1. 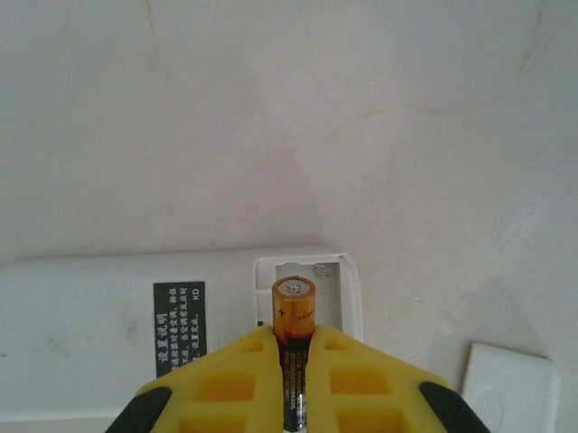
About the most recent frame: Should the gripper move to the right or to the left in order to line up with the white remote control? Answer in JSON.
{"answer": "left"}

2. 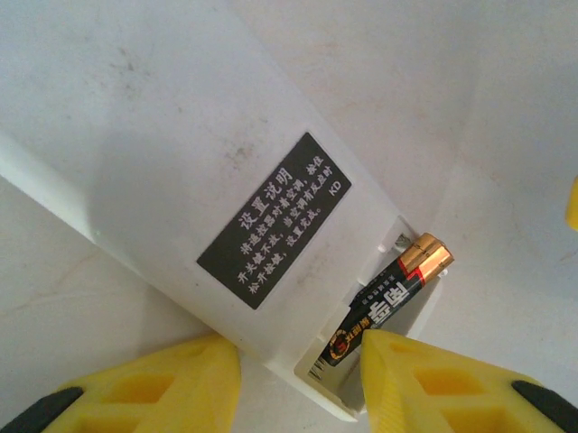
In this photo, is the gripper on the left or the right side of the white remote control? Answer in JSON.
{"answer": "right"}

